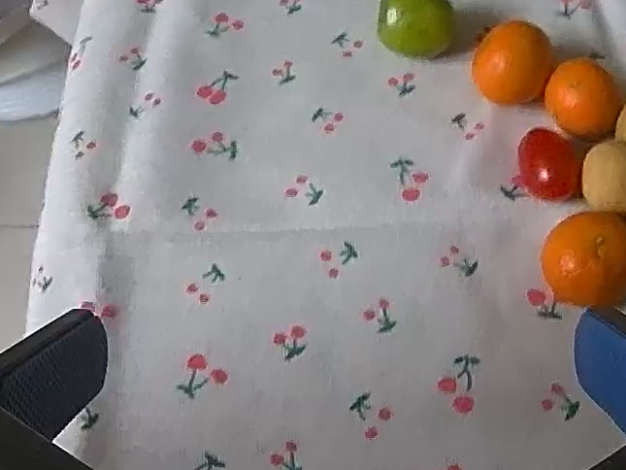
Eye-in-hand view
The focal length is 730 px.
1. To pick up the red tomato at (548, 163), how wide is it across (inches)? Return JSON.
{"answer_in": 0.9}
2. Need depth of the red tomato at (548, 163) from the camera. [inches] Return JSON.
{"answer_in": 9.5}
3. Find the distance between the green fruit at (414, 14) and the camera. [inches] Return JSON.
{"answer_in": 10.8}
